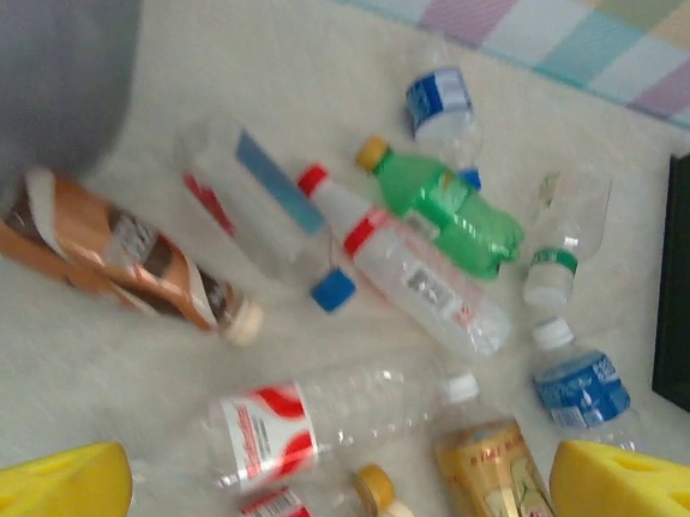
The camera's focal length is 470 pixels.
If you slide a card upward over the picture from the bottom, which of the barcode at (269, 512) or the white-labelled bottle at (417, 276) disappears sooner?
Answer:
the barcode
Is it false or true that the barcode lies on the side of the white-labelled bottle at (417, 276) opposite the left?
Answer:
false
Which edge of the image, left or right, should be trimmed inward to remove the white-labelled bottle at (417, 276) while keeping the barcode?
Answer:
right
